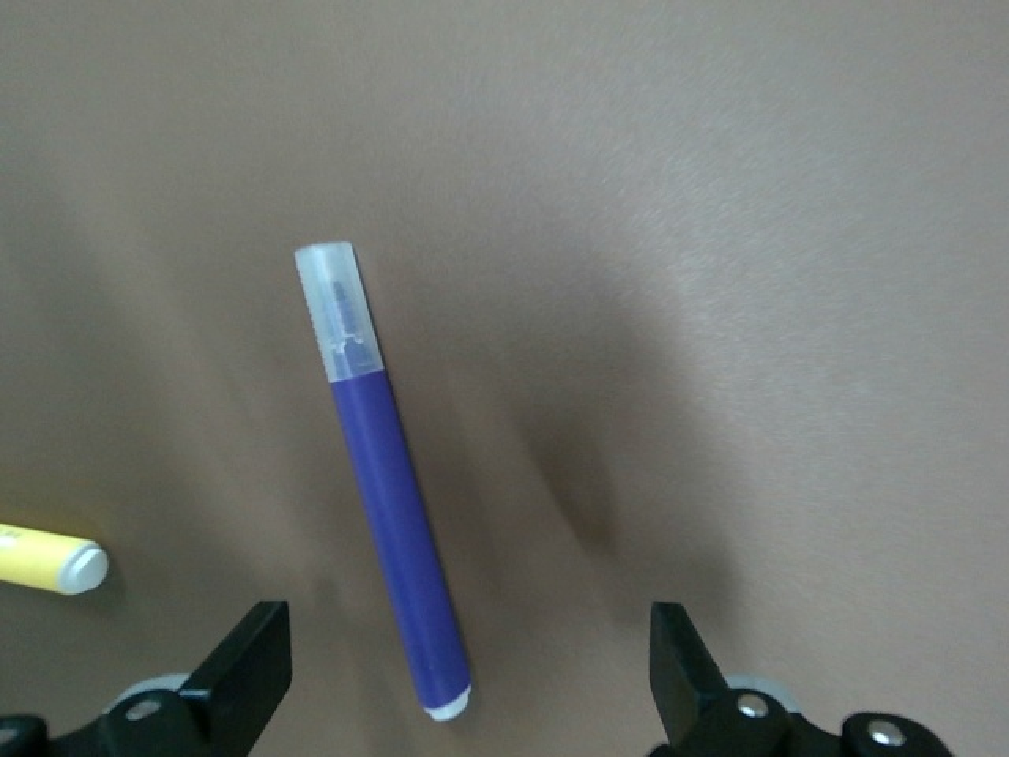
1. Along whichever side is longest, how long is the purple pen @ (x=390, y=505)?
I'd say 5.3 inches.
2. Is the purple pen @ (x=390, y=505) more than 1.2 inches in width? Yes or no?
No
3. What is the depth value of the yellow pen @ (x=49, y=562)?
About 7.1 inches.
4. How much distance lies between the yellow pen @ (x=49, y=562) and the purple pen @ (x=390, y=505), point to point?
Roughly 4.2 inches.
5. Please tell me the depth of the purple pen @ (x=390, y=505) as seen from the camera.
6.5 inches, roughly.
